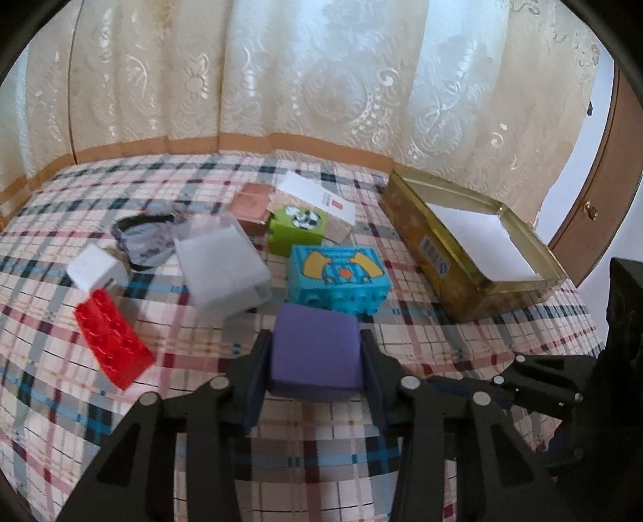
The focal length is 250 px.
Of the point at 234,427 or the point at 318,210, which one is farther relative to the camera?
the point at 318,210

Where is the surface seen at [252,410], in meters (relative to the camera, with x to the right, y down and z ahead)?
(-0.021, 0.047, 0.073)

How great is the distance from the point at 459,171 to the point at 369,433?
447mm

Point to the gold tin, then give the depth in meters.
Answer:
(449, 277), 0.192 meters

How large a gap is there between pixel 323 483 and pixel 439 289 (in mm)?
184

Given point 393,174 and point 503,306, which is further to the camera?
point 393,174

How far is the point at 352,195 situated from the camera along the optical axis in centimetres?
30.6

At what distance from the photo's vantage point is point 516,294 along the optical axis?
0.18m

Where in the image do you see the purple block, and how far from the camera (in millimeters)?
(315,355), 95 millimeters

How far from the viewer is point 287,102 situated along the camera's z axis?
301 mm

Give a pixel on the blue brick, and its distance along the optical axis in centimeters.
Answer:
[339,277], 15.4 centimeters

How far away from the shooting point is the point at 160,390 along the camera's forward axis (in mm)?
107

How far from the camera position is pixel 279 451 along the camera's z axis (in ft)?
0.34

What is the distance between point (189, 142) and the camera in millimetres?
304

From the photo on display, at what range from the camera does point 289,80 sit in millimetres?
273

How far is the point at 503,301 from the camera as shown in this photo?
0.606 feet

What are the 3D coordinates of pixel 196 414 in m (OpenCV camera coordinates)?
(-0.036, 0.043, 0.060)

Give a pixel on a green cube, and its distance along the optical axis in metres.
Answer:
(296,229), 0.182 metres

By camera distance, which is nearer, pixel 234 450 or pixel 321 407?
pixel 234 450

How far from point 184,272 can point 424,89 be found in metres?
0.40

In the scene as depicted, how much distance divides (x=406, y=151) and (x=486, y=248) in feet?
0.66
